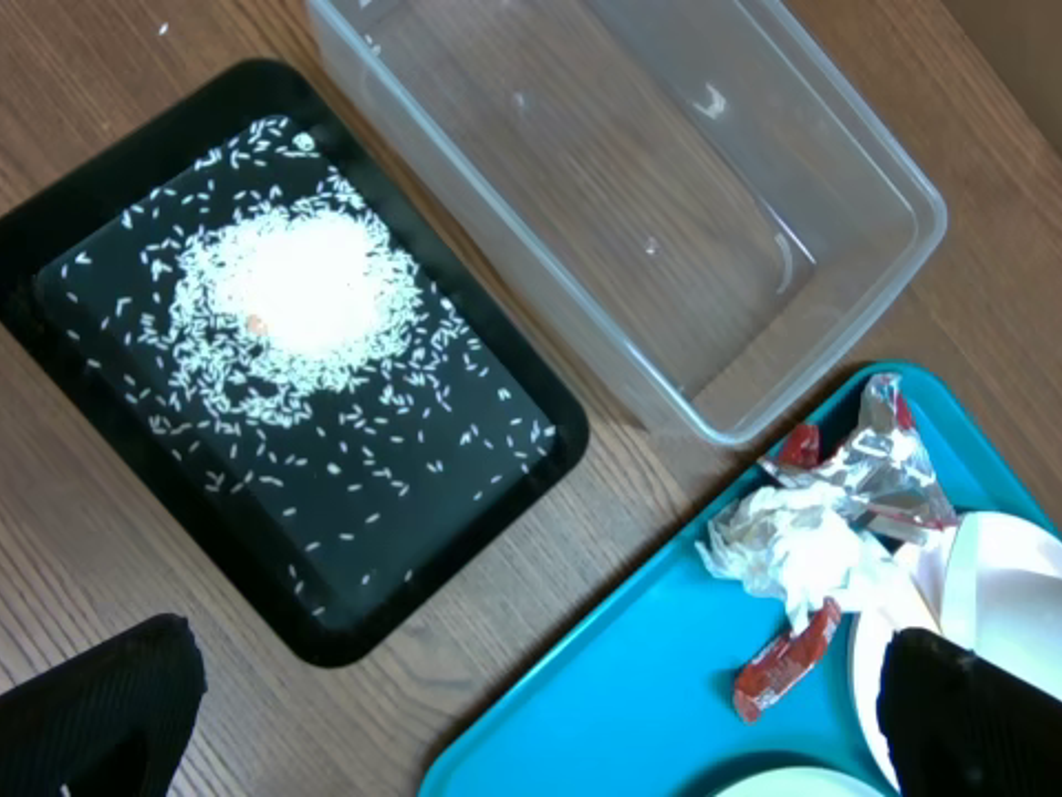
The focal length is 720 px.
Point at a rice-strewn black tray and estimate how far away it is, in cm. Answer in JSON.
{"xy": [341, 501], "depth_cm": 38.7}
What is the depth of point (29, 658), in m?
0.35
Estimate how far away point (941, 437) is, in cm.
46.2
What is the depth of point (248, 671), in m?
0.37
